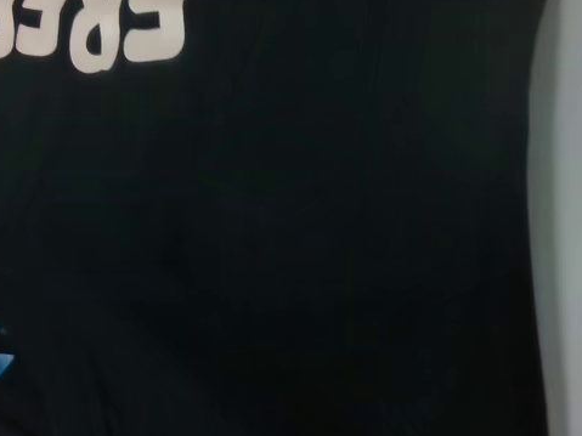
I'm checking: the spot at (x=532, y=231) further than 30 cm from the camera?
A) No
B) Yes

A)

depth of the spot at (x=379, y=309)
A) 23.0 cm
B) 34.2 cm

A)

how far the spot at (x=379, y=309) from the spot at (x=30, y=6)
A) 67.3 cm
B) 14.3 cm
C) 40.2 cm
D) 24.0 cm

D)

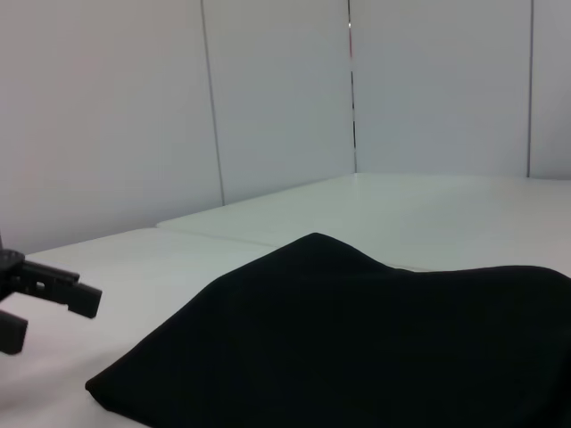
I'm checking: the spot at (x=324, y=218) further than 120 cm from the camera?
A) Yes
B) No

B)

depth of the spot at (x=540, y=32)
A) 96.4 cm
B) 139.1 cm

A)

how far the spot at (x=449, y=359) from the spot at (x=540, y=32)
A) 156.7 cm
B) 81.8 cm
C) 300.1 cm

B)

